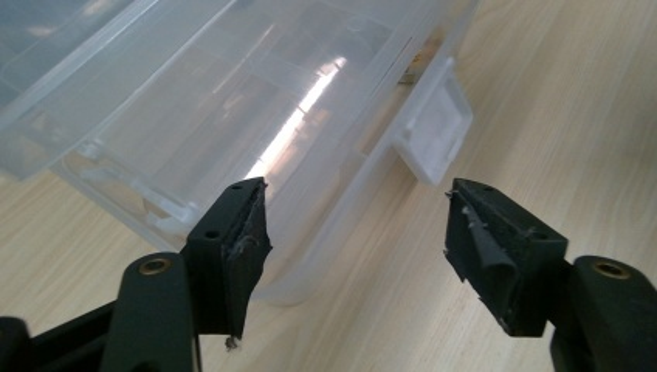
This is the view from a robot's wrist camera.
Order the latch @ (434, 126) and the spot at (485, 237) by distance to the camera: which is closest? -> The spot at (485, 237)
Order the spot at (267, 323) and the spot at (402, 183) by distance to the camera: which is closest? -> The spot at (267, 323)
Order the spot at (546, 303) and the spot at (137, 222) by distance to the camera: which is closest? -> The spot at (546, 303)
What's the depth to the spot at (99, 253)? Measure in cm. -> About 27.1 centimeters
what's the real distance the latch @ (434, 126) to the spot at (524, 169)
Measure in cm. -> About 13.5 centimeters
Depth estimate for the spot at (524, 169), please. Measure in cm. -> About 28.9 centimeters
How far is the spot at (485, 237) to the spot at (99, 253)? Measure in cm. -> About 29.7 centimeters
